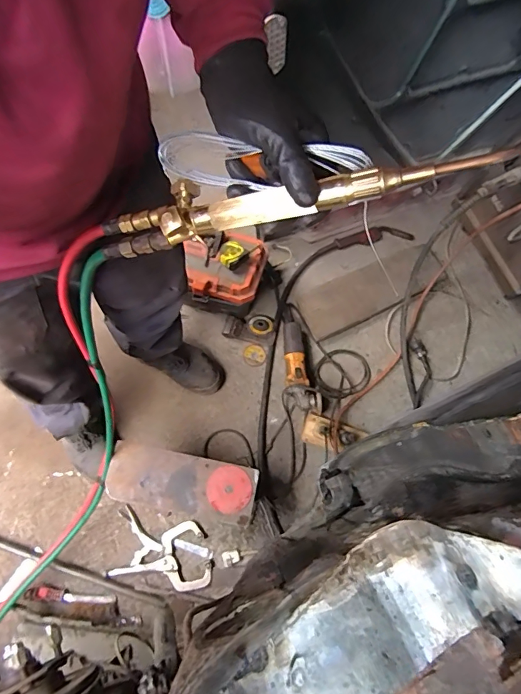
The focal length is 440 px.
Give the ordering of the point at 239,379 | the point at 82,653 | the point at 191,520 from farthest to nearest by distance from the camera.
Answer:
the point at 239,379 > the point at 191,520 > the point at 82,653

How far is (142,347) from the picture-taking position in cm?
105.5

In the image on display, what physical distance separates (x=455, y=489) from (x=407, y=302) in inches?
42.23

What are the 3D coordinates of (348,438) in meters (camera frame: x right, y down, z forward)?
(0.243, 0.253, 1.214)

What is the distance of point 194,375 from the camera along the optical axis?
1.236 metres

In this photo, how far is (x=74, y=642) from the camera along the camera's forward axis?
0.979 meters

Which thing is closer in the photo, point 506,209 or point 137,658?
point 137,658

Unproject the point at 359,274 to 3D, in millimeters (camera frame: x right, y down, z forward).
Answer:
(323, -236, 1449)

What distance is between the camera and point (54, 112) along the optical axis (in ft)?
0.969

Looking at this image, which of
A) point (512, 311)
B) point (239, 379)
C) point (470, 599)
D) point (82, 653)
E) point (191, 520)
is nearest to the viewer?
point (470, 599)

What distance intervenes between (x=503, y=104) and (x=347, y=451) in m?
1.393

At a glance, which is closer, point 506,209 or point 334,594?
point 334,594

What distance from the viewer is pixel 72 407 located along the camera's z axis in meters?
0.975

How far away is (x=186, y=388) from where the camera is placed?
51.29 inches

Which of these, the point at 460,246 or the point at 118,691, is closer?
the point at 118,691

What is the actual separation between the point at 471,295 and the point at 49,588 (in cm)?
151.5

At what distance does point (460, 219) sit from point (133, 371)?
1182 mm

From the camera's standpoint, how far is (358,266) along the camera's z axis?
146.0 cm

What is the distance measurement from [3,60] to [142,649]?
1132 mm

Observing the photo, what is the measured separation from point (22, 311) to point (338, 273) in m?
1.056

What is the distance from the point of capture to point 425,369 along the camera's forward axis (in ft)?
4.483

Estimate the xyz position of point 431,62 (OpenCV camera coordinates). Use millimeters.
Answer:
(438, -731, 1152)

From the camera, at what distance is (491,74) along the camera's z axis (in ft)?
4.117
